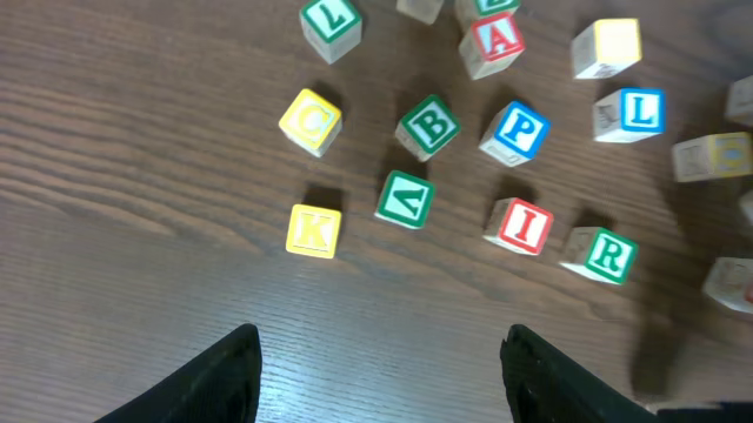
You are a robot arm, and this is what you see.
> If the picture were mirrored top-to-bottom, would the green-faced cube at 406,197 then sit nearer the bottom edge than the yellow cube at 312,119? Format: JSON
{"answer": "no"}
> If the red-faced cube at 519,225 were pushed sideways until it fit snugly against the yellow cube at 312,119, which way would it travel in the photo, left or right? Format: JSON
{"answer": "left"}
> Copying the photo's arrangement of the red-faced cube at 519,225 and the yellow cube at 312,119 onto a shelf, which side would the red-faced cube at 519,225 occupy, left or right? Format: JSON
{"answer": "right"}
